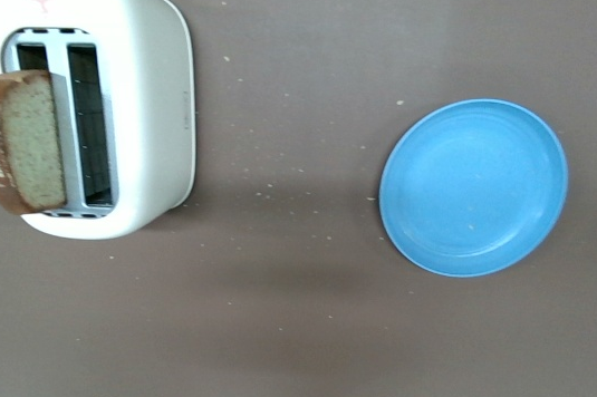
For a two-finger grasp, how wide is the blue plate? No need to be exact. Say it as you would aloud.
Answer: twenty centimetres
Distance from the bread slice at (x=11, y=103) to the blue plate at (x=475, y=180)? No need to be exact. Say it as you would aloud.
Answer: forty-five centimetres
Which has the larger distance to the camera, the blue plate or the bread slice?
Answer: the blue plate
